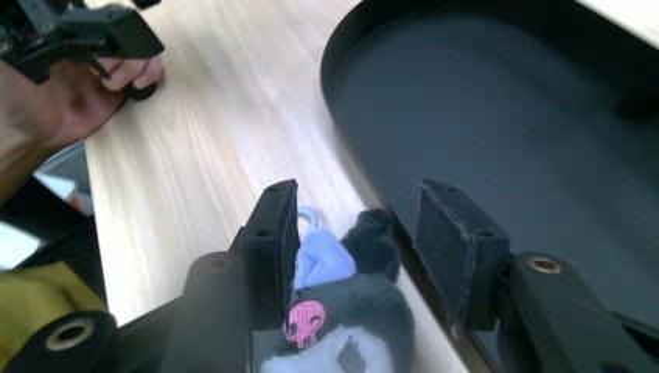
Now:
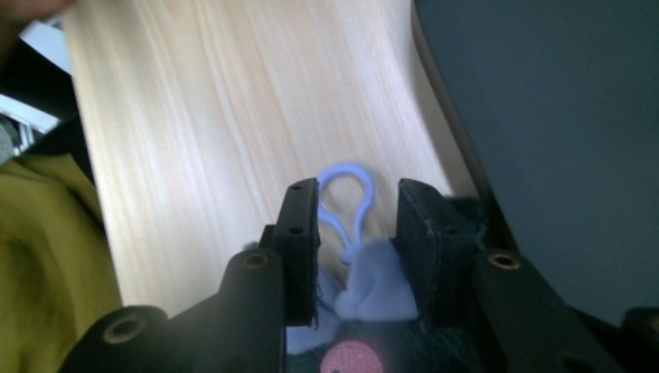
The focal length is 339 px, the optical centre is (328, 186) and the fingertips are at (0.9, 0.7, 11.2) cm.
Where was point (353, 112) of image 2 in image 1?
[300, 176]
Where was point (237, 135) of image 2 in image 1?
[217, 203]
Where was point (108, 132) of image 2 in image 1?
[114, 214]
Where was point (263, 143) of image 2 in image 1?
[237, 206]
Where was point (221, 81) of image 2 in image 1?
[205, 169]
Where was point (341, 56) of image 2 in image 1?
[288, 143]
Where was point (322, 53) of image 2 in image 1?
[276, 143]
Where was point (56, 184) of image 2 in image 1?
[47, 284]
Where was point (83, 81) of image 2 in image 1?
[98, 182]
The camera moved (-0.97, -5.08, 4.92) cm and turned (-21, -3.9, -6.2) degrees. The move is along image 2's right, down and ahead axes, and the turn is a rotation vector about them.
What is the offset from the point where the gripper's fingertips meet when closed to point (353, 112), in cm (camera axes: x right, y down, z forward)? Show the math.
Match in image 1: (300, 176)
Lens distortion: small
Without the rotation = (300, 176) rotated by (21, 3.9, 6.2) degrees = (330, 43)
Shift in y = 43 - 112 = -69 px
Pixels from centre = 43 - 186 = -143 px
Depth = (focal length * move down - pixels from centre * move ahead) / shift = (339 * (-5.08) - (-143) * 4.92) / (-69) = (-1722.12 - (-703.56)) / (-69) = -1018.56 / (-69) = 14.8 cm
Right of the camera = (x - centre x) * depth / focal length = (353 - 328) * 14.8 / 339 = 1.1 cm
Down from the camera = (y - centre y) * depth / focal length = (112 - 186) * 14.8 / 339 = -3.2 cm
Offset = (right, down, depth) - fingertips = (1.1, -3.2, 14.8) - (0.9, 0.7, 11.2) = (0.2, -3.9, 3.6) cm
If I closed now, would that point be between the fingertips? no
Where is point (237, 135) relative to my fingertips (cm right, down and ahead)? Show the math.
Match in image 1: (217, 203)
Lens distortion: small
Without the rotation = (217, 203) rotated by (21, 3.9, 6.2) degrees = (242, 64)
Shift in y = 64 - 135 = -71 px
Pixels from centre = 64 - 186 = -122 px
Depth = (focal length * move down - pixels from centre * move ahead) / shift = (339 * (-5.08) - (-122) * 4.92) / (-71) = (-1722.12 - (-600.24)) / (-71) = -1121.88 / (-71) = 15.8 cm
Right of the camera = (x - centre x) * depth / focal length = (237 - 328) * 15.8 / 339 = -4.2 cm
Down from the camera = (y - centre y) * depth / focal length = (135 - 186) * 15.8 / 339 = -2.4 cm
Offset = (right, down, depth) - fingertips = (-4.2, -2.4, 15.8) - (0.9, 0.7, 11.2) = (-5.1, -3.1, 4.6) cm
If I closed now, would that point be between the fingertips? no
